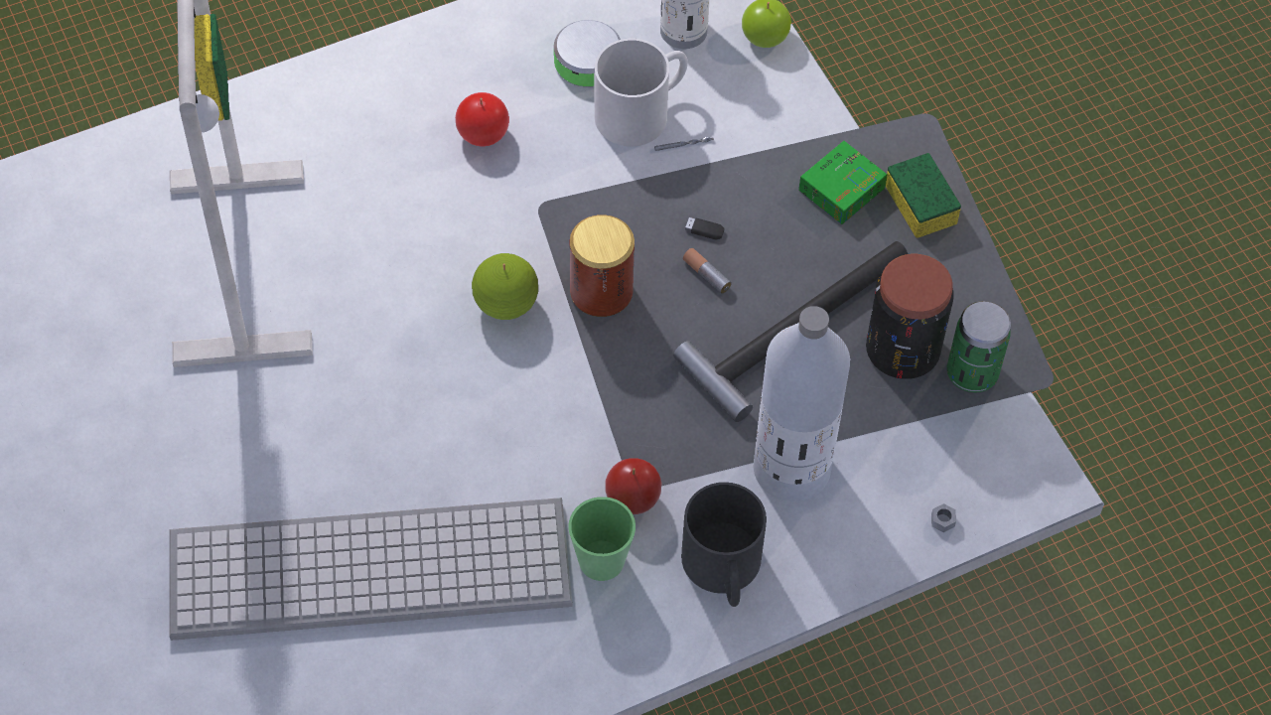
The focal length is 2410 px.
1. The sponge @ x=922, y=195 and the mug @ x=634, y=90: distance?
0.39 m
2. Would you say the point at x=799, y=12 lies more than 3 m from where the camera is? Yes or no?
yes
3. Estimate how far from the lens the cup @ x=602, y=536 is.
2.66 m
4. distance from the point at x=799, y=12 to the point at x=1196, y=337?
0.90 m
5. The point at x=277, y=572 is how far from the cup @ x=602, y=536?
0.36 m
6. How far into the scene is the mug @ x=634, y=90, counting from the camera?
3.00 m
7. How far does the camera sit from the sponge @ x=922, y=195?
2.88 m
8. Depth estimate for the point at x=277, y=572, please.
2.63 m
